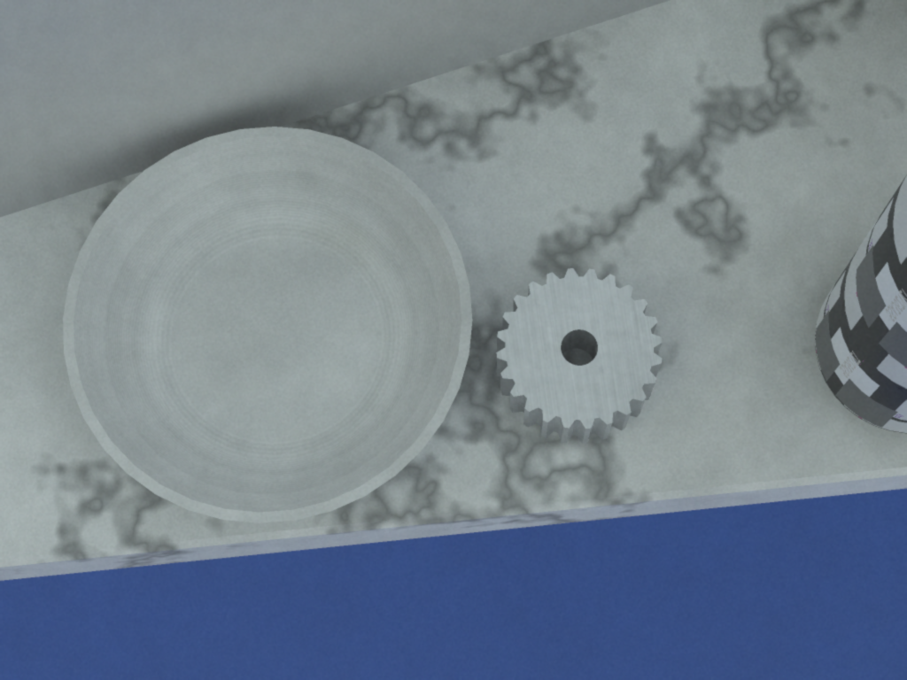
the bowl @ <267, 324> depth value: 52.4 centimetres
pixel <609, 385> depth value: 49.9 centimetres
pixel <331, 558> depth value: 138.3 centimetres
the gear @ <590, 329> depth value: 50.3 centimetres
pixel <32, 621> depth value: 137.6 centimetres
